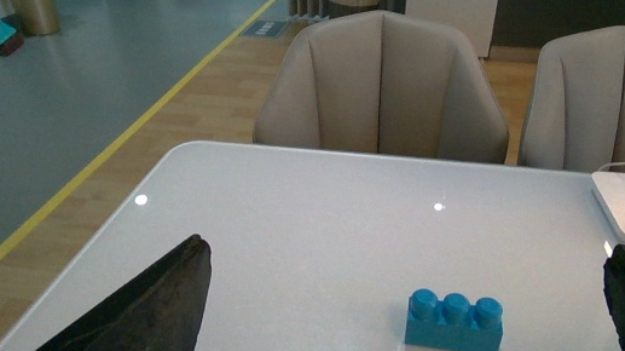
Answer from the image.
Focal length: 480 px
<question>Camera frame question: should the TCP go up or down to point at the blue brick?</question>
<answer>down</answer>
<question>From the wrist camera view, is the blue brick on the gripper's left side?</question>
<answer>no</answer>
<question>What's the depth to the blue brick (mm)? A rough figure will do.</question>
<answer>roughly 474 mm</answer>
